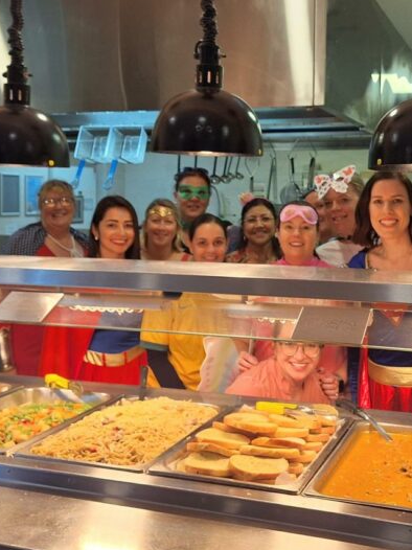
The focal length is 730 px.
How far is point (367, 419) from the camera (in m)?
2.01
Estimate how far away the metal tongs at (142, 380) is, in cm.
223.8
